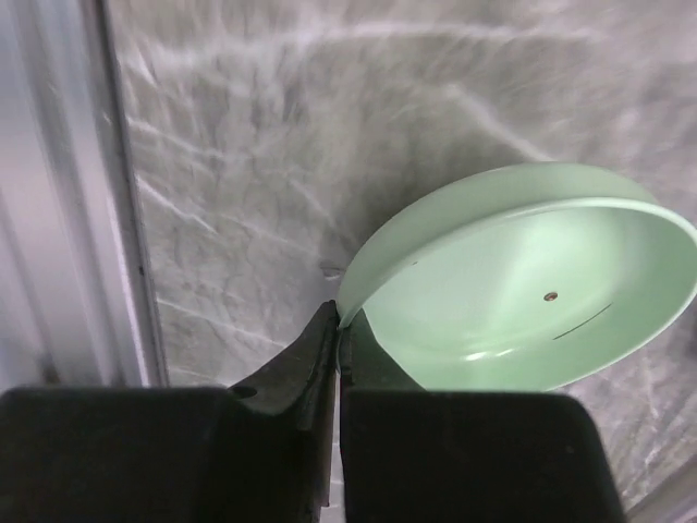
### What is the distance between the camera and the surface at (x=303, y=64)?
The camera is 13.3cm from the surface at (x=303, y=64).

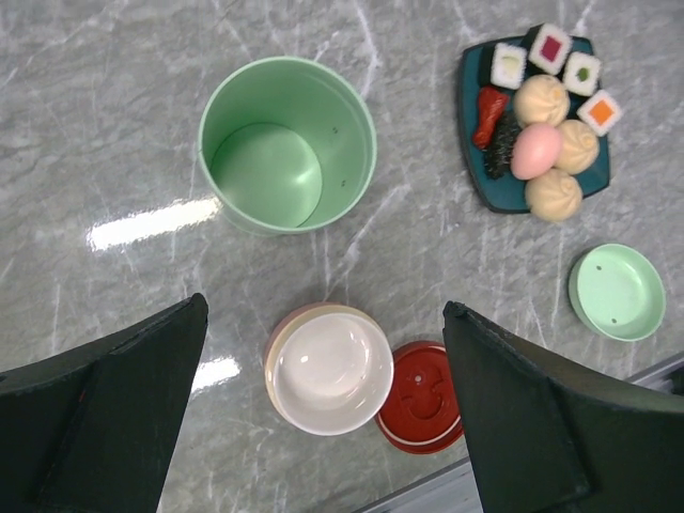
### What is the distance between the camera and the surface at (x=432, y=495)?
The camera is 45.8cm from the surface at (x=432, y=495).

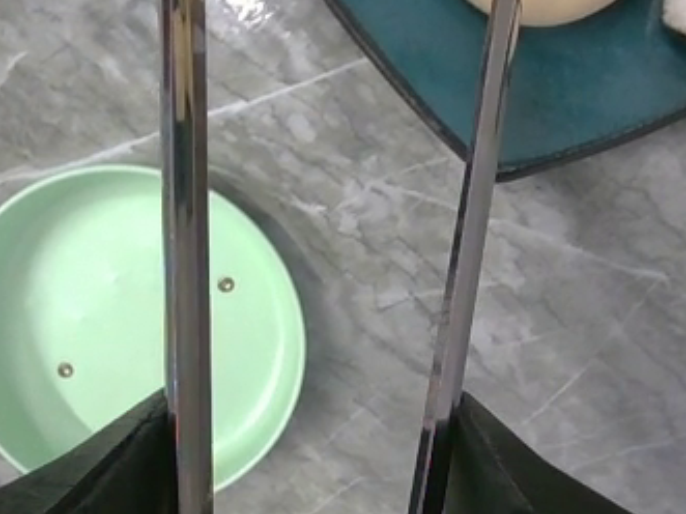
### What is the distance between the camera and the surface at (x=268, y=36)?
The camera is 24.5cm from the surface at (x=268, y=36).

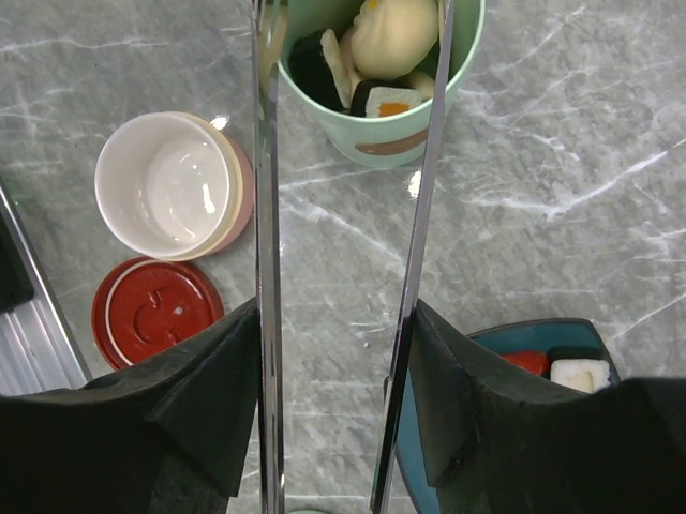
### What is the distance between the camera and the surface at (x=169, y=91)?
The camera is 36.9cm from the surface at (x=169, y=91).

